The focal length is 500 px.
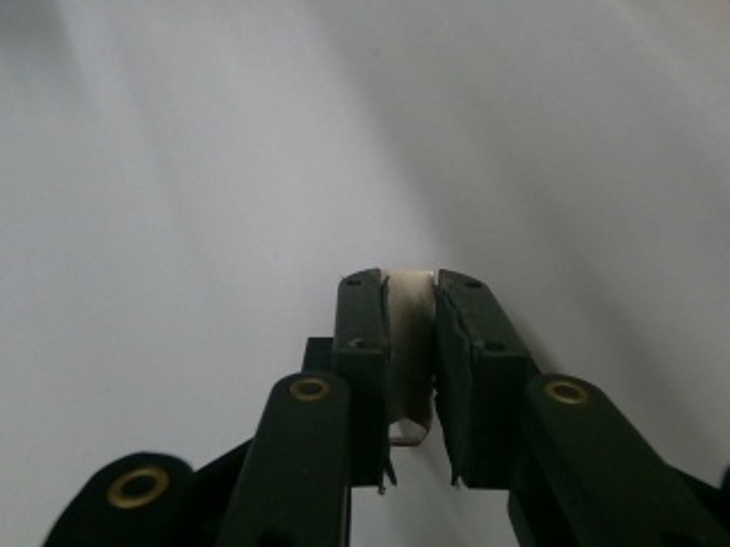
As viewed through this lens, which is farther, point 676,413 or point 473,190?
point 473,190

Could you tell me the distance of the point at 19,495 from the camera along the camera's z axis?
0.12 m

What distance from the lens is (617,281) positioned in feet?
0.42

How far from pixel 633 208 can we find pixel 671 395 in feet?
0.16

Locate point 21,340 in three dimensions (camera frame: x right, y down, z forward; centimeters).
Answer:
(-9.4, 1.8, 13.3)

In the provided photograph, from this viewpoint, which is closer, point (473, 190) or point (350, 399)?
point (350, 399)

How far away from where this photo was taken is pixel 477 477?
7.5 cm

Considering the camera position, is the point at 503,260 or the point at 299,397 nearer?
the point at 299,397

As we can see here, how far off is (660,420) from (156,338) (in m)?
0.13

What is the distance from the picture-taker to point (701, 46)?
14.8 cm

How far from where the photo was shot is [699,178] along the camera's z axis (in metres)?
0.13

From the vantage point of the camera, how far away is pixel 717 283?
125 mm

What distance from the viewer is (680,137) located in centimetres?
13.8

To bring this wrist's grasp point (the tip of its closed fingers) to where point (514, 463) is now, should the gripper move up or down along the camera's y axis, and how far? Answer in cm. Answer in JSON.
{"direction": "down", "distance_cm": 2.2}

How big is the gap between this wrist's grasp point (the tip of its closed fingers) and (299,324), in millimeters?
31

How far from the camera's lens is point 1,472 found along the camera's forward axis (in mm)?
122

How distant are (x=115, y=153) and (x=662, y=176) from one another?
0.522 feet

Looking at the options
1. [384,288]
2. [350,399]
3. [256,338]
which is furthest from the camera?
[256,338]

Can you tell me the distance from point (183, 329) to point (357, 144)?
0.07m

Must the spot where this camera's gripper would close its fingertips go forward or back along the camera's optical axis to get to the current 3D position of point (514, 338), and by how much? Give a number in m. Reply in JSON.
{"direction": "back", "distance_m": 0.036}

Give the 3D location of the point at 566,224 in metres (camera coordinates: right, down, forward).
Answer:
(0.054, -0.013, 0.133)

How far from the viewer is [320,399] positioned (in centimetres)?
6.7

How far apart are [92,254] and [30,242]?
2.0 centimetres

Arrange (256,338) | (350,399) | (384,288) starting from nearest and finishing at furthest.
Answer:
(350,399) → (384,288) → (256,338)

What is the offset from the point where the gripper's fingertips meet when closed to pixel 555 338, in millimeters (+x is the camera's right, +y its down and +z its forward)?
(40, 10, 11)

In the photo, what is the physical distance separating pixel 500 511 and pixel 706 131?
0.12 metres

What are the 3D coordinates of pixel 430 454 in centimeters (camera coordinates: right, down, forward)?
(1.4, 3.8, 10.3)
